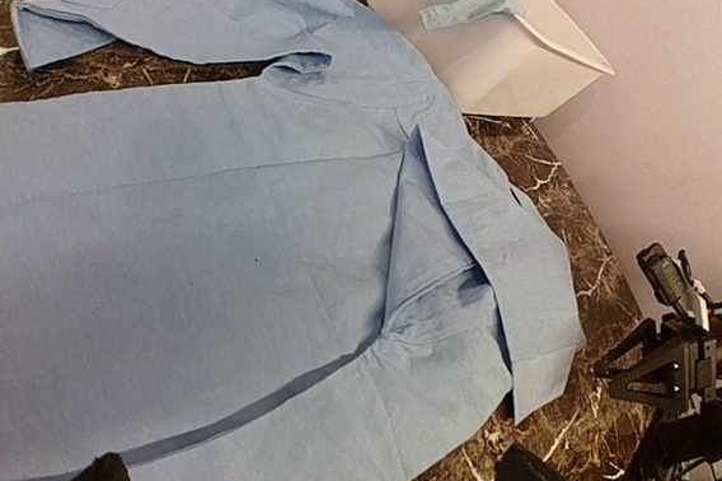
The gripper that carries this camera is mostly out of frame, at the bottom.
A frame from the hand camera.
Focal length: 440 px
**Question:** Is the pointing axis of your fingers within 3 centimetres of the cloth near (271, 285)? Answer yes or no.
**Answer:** No.

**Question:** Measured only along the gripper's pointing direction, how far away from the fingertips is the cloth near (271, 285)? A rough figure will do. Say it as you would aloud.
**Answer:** Nineteen centimetres.

